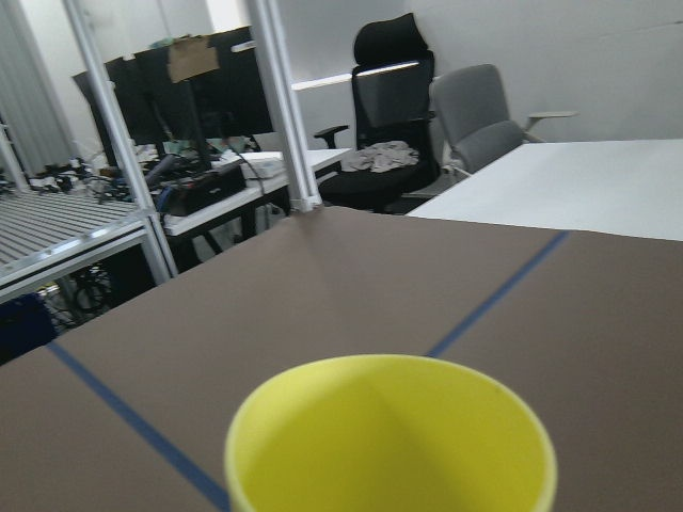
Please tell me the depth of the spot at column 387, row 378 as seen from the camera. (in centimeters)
15.6 centimeters or so.
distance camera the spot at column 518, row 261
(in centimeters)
The spot at column 518, row 261 sits about 48.9 centimeters away.
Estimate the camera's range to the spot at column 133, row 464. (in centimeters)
34.8 centimeters.
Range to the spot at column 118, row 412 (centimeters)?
41.3 centimeters or so.
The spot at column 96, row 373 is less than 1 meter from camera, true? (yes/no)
Yes.
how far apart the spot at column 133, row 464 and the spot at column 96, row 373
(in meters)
Straight line: 0.165 meters.
